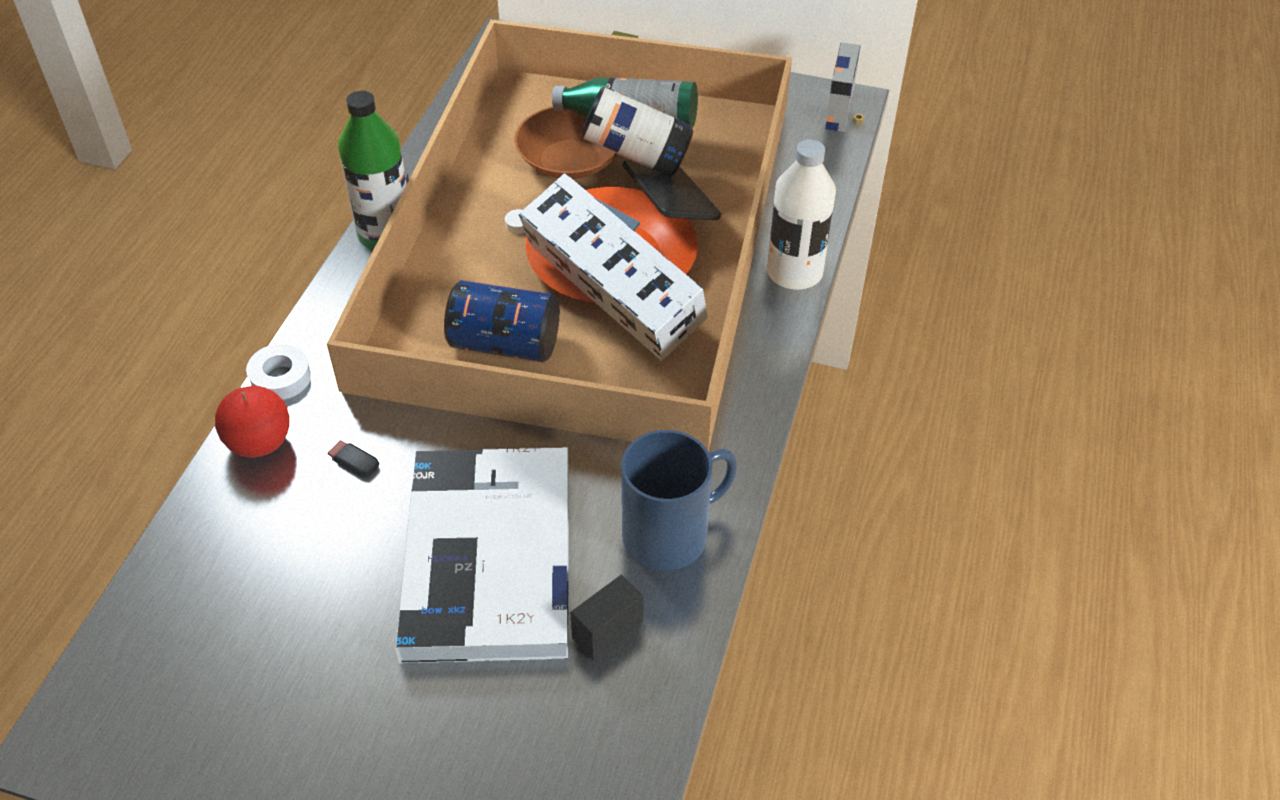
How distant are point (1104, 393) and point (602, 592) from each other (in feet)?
4.437

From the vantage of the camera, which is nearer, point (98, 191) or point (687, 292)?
point (687, 292)

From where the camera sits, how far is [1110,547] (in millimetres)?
2013

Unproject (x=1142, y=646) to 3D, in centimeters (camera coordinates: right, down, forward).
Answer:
(73.6, 36.1, 189.9)

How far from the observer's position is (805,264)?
146.0 centimetres

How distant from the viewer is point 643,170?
5.164 feet

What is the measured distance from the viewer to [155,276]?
7.858 ft

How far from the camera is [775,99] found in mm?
1703

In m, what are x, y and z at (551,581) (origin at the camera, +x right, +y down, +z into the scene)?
(-0.082, 0.167, 1.197)

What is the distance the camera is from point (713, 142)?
65.32 inches

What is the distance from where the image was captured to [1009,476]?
210.2cm

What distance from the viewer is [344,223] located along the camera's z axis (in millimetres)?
2493

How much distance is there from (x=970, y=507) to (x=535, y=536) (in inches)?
40.97

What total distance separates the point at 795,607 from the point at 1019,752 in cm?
37.2

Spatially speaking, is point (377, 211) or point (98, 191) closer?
point (377, 211)

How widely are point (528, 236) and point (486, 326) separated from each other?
144 mm

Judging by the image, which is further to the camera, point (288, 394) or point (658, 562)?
point (288, 394)
